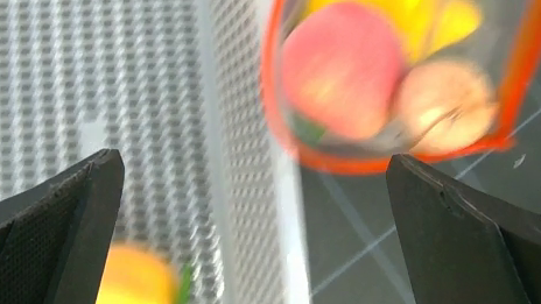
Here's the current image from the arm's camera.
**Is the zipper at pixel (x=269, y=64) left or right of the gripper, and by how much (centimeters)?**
right 0.6

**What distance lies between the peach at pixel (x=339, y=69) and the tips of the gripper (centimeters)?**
10.0

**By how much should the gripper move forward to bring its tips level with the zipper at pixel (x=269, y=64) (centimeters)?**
8.1

